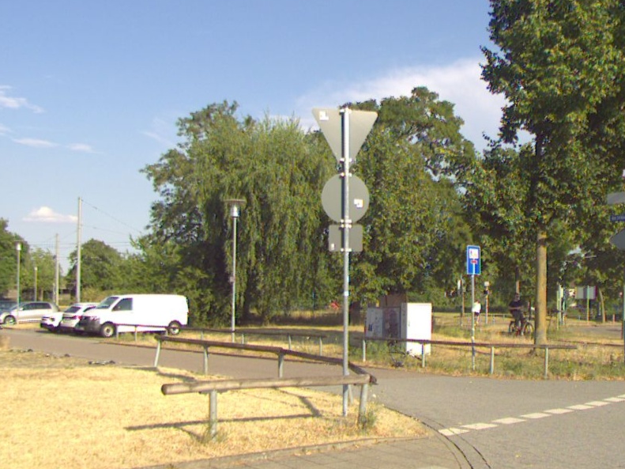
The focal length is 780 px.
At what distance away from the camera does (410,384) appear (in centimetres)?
1396

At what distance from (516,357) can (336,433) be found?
1305 centimetres

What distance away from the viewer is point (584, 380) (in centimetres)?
1529

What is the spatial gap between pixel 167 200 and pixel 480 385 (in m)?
40.0

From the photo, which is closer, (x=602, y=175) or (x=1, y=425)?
(x=1, y=425)

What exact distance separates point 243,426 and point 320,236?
34405 millimetres

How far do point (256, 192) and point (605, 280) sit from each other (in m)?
48.1

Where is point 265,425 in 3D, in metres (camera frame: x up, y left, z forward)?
(-1.96, 0.49, 8.23)

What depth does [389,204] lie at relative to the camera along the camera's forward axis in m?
36.6

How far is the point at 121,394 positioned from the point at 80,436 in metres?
3.67

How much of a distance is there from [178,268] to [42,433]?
39002mm

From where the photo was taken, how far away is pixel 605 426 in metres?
9.27

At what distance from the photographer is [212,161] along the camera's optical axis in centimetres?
4092

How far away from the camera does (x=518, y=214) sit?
19.7 m

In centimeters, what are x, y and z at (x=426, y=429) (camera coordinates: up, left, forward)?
(-217, -133, 894)

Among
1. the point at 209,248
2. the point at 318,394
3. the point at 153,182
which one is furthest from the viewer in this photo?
the point at 153,182

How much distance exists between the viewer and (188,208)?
159 feet

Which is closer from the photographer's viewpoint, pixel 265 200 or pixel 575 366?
pixel 575 366

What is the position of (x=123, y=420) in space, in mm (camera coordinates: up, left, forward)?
(-1934, 2044, 8403)

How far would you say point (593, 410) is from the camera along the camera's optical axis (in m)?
10.7

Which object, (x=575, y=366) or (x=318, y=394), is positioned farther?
(x=575, y=366)

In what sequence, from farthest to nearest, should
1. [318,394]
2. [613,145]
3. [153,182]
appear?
[153,182], [613,145], [318,394]

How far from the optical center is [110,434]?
24.6 feet
